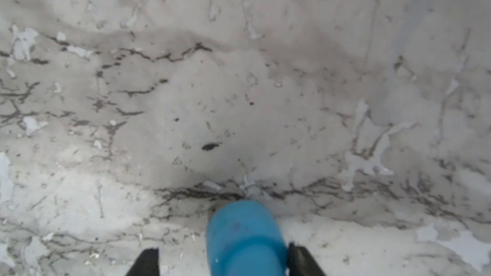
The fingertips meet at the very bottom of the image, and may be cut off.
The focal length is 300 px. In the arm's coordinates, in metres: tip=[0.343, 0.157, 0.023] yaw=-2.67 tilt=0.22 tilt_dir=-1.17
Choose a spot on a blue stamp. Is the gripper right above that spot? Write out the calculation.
Blue stamp: at (248, 262)
Where the gripper would land: (217, 268)
Error right in the image ≈ 0.009 m
Error up in the image ≈ 0.010 m
Image right, in the arm's axes = (cos(yaw), sin(yaw)) = (cos(-2.67), sin(-2.67)) = (-0.891, -0.454)
Image up, in the arm's axes = (-sin(yaw), cos(yaw)) = (0.454, -0.891)
Move = error right × image right + error up × image up = 0.009 × (-0.891, -0.454) + 0.010 × (0.454, -0.891) = (-0.003, -0.013) m
Target = tip + move = (0.343, 0.157) + (-0.003, -0.013) = (0.340, 0.144) m
Distance to move = √((-0.003)² + (-0.013)²) = 0.013 m
Lined up (within 0.02 m)? 0.013 < 0.02, so yes
